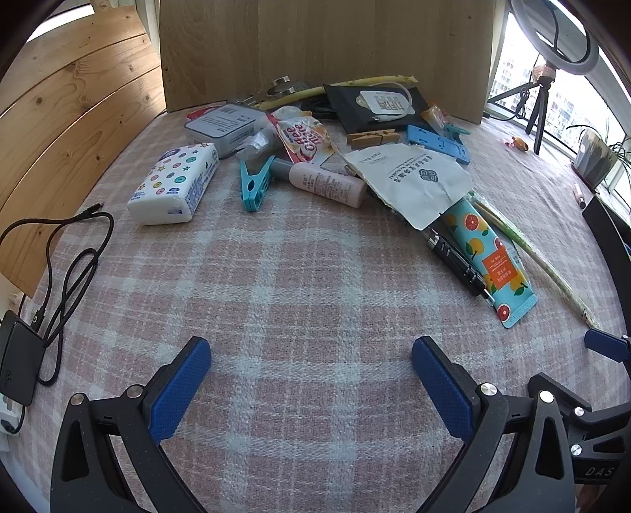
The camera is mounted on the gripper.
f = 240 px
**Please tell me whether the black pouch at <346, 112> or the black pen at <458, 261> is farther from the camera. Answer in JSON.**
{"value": "black pouch"}

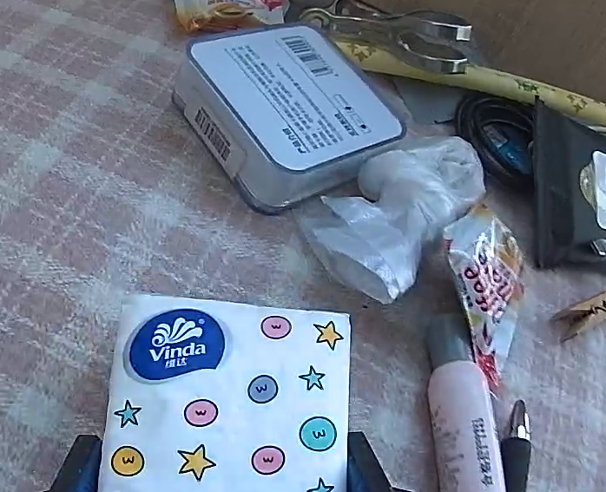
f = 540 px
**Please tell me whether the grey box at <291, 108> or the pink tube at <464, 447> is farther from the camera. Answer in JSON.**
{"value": "grey box"}

